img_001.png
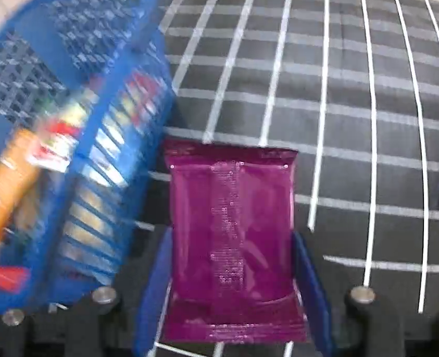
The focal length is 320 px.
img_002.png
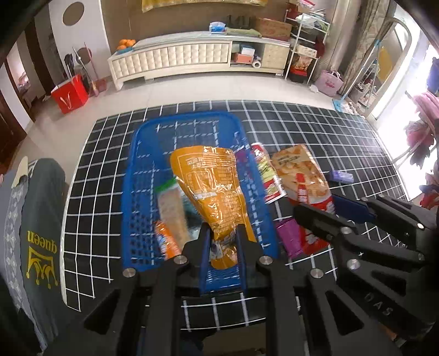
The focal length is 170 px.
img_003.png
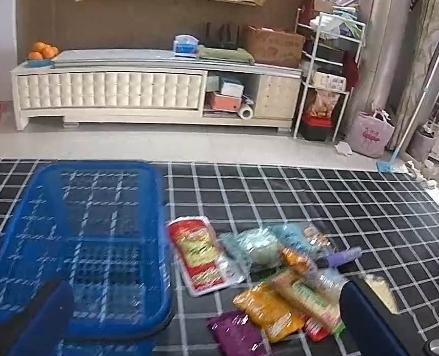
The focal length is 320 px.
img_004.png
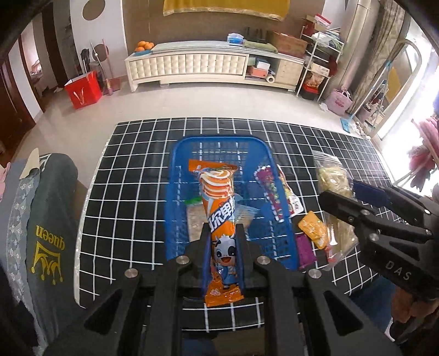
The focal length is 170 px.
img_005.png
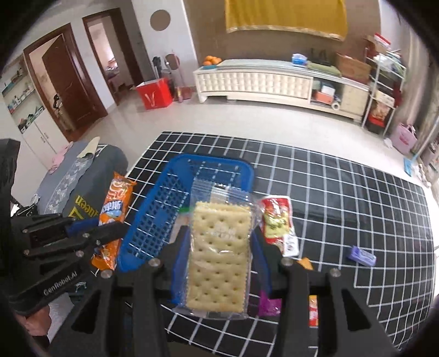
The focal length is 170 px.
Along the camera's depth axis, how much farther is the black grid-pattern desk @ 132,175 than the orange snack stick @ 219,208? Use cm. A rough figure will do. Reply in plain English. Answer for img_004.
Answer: It's 29 centimetres deeper.
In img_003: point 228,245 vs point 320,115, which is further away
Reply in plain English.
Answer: That's point 320,115.
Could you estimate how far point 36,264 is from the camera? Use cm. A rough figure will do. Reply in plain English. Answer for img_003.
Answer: Point 36,264 sits about 34 centimetres away.
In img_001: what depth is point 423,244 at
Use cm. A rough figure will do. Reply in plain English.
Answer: 22 centimetres from the camera.
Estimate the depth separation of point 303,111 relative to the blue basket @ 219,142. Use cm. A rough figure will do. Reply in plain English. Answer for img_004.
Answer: Roughly 110 centimetres farther from the camera.
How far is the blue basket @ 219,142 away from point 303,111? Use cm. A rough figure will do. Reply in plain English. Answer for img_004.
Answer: roughly 150 centimetres
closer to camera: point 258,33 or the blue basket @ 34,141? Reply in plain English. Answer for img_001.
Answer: The blue basket @ 34,141, by the look of it.
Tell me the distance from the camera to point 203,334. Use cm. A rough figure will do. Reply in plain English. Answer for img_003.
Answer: Roughly 36 centimetres.
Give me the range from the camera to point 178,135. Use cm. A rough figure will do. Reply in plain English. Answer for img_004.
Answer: Approximately 48 centimetres.
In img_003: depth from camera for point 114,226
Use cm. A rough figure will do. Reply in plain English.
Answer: That's 49 centimetres.
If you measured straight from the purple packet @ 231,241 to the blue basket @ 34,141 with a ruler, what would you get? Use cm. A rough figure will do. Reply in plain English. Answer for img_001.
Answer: About 21 centimetres.
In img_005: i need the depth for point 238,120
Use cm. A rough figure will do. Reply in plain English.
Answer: The depth is 139 centimetres.
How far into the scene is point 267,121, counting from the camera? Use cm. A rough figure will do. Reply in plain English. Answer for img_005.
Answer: Somewhere near 133 centimetres.
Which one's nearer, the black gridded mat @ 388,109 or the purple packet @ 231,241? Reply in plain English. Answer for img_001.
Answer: The purple packet, it seems.
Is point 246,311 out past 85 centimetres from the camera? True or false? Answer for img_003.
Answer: False.
